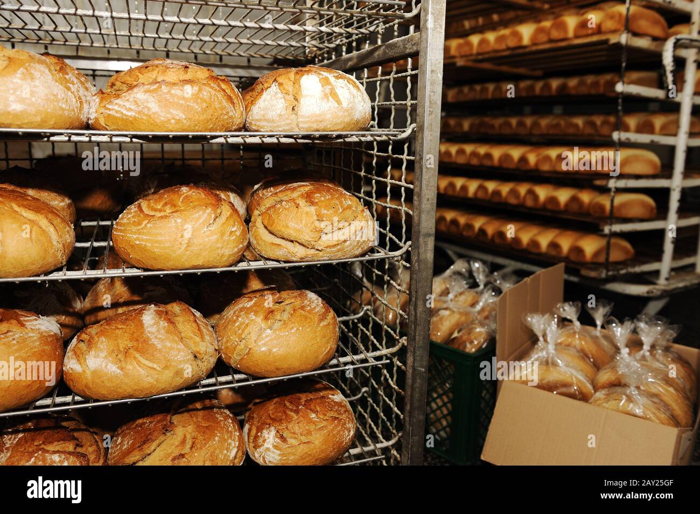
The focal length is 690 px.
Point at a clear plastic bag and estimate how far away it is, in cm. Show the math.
Location: (554, 362)
Edges: (523, 319), (585, 401)
Span in the image = √((585 - 523)² + (401 - 319)²) = 103 px
Real span ≈ 25.8 cm
Distance from the camera = focal length · real span / span in the image = 690 · 25.8 / 103 = 172.8 cm
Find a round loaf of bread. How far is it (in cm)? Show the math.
Location: (140, 353)
Edges: (63, 373), (215, 336)
Span in the image = √((215 - 63)² + (373 - 336)²) = 156 px
Real span ≈ 30.0 cm
Distance from the camera = focal length · real span / span in the image = 690 · 30.0 / 156 = 132.7 cm
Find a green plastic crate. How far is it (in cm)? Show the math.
Location: (457, 403)
Edges: (457, 350), (457, 463)
Span in the image = 463 - 350 = 113 px
Real span ≈ 30.1 cm
Distance from the camera = focal length · real span / span in the image = 690 · 30.1 / 113 = 183.8 cm
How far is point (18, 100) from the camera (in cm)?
121.4
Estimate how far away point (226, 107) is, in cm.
133.7
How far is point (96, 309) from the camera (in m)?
1.524
